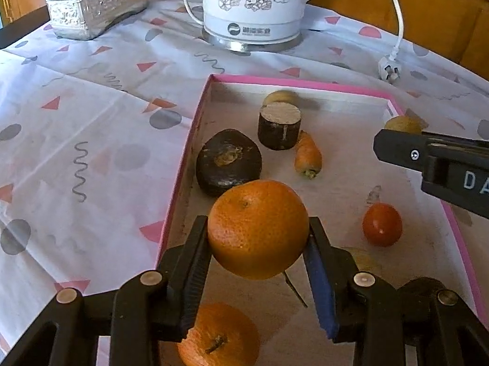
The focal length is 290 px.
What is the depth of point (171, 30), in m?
0.396
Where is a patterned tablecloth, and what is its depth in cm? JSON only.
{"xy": [70, 126], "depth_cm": 23.8}
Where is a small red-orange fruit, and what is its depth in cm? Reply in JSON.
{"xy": [381, 223], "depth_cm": 16.3}
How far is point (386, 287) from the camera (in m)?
0.070
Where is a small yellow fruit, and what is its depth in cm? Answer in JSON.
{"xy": [281, 98], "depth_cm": 25.5}
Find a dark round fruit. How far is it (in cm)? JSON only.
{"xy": [228, 161], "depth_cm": 18.7}
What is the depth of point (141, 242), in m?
0.166
